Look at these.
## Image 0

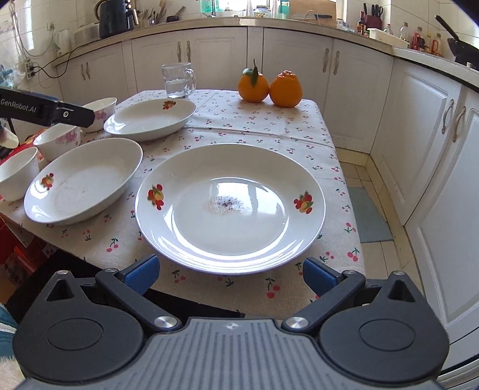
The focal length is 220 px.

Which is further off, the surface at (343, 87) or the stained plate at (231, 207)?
the surface at (343, 87)

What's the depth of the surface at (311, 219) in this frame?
about 19.3 centimeters

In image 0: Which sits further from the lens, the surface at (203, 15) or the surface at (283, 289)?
the surface at (203, 15)

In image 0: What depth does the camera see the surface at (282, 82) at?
about 45.4 centimeters

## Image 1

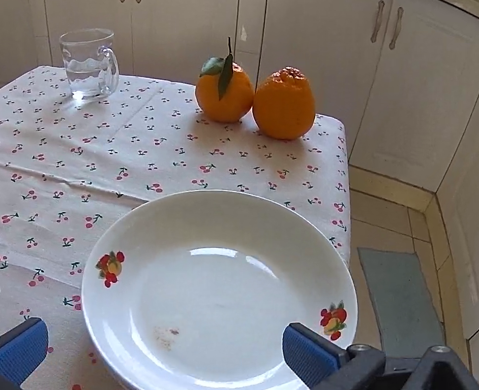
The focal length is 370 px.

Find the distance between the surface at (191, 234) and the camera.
about 29.4 centimeters

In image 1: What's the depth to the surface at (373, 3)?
about 95.4 centimeters

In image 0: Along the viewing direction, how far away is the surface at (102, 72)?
about 119.1 centimeters

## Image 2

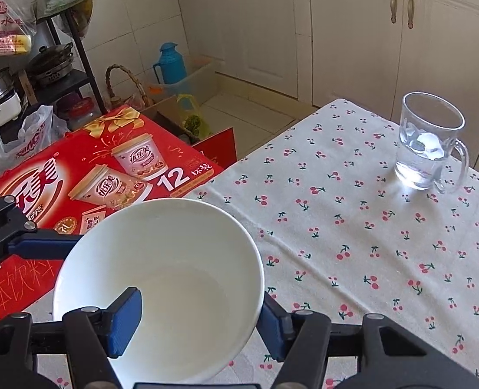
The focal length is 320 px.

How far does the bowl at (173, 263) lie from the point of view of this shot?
about 16.7 centimeters

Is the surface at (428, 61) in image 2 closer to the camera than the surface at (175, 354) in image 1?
no

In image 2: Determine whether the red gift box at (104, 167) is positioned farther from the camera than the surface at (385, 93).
no

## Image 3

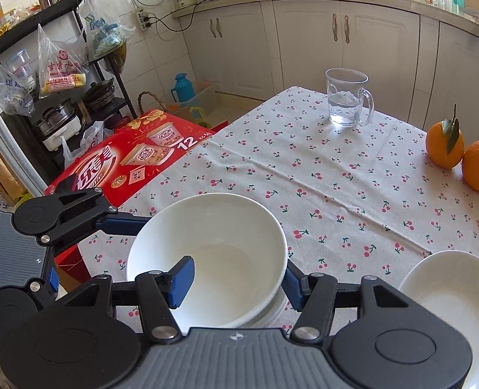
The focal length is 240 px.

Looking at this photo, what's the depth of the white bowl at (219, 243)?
about 17.2 centimeters

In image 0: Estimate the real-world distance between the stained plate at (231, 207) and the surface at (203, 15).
about 172.2 centimeters

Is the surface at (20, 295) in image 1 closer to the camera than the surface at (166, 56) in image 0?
yes

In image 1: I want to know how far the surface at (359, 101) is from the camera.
about 116.6 centimeters

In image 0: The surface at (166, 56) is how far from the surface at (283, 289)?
about 141.3 centimeters

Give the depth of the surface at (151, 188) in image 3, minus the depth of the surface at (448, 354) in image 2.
16.4 centimeters

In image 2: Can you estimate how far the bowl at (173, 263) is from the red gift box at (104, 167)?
about 37.3 centimeters

